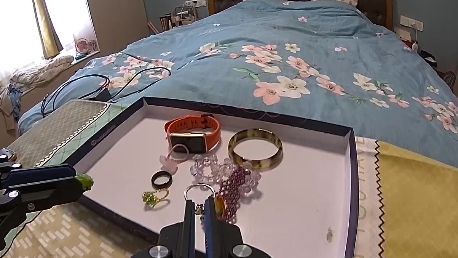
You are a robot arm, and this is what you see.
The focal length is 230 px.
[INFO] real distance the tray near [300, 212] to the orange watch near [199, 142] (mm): 133
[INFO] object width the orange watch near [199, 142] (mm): 61
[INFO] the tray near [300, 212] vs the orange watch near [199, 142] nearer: tray
